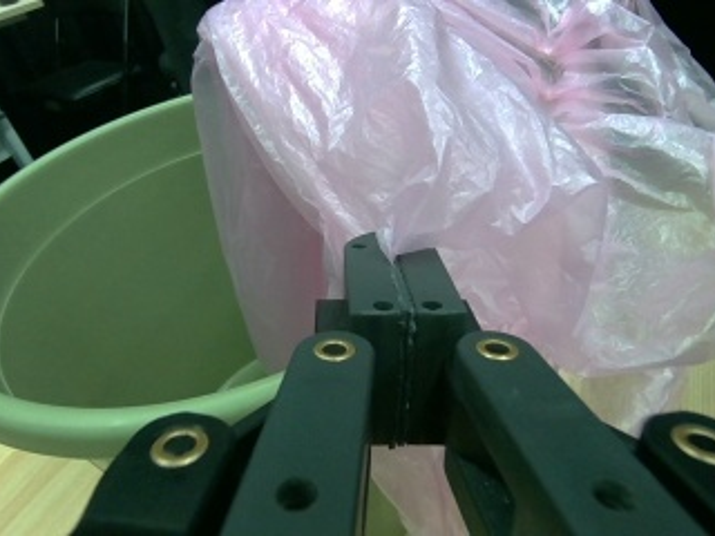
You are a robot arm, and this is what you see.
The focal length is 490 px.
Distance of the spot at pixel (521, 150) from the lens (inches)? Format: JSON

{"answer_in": 5.0}

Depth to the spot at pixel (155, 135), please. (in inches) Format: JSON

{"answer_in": 10.4}

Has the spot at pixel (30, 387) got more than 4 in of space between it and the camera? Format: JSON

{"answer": true}

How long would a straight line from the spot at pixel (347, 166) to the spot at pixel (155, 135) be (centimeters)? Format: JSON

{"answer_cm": 18.7}

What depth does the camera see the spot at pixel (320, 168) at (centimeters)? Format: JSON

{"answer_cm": 12.1}

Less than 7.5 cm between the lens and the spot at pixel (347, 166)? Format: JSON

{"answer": false}

